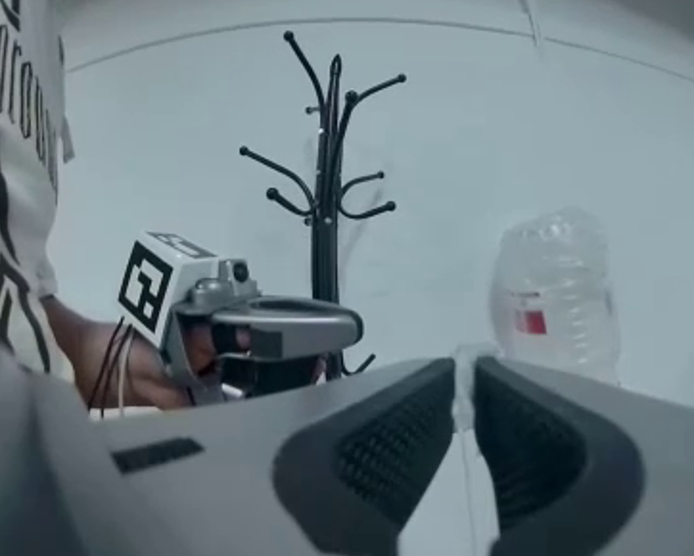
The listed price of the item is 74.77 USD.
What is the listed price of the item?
74.77 USD
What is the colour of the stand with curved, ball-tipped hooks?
The stand is black.
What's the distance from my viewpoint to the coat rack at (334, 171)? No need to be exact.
58 cm
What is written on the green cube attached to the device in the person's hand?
The cube is not green; it is white and bears a black square marker pattern.
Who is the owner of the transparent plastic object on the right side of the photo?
The owner of the transparent plastic object cannot be determined from the photo.
